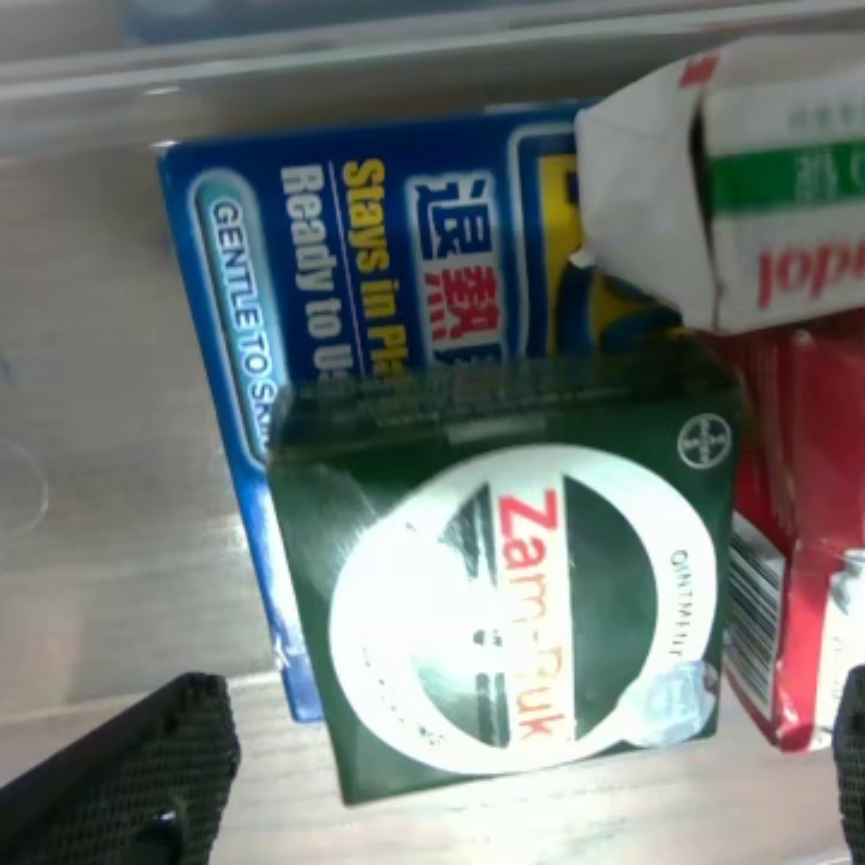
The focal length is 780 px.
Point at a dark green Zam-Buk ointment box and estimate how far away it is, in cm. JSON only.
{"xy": [505, 493], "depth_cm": 10.0}
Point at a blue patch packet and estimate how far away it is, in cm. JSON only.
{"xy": [378, 239], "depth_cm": 11.2}
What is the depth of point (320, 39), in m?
0.131
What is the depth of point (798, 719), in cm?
11.8
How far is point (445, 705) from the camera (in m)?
0.112
